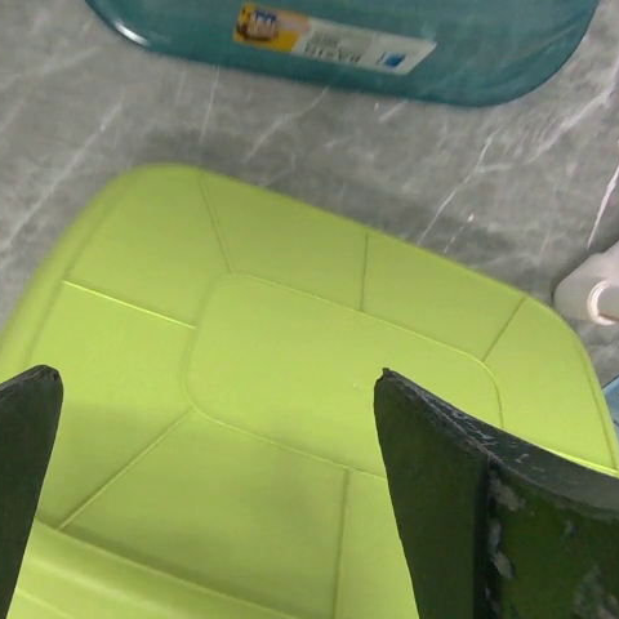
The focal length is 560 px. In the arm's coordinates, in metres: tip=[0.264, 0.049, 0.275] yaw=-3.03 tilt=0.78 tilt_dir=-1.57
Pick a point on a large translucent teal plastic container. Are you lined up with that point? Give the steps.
Large translucent teal plastic container: pixel (495, 45)
Where the gripper would land if it went straight down: (190, 295)
Gap right in the picture ≈ 0.220 m
Gap up in the picture ≈ 0.186 m
Picture right, in the arm's axes = (cos(yaw), sin(yaw)) = (cos(-3.03), sin(-3.03)) = (-0.994, -0.111)
Picture up, in the arm's axes = (-sin(yaw), cos(yaw)) = (0.111, -0.994)
Move = gap right · picture right + gap up · picture up = 0.220 · (-0.994, -0.111) + 0.186 · (0.111, -0.994) = (-0.198, -0.209) m
New position = tip + move = (0.264, 0.049) + (-0.198, -0.209) = (0.066, -0.160) m
Distance to move = √((-0.198)² + (-0.209)²) = 0.288 m
Lined up (within 0.02 m)? 0.288 ≥ 0.02, so no
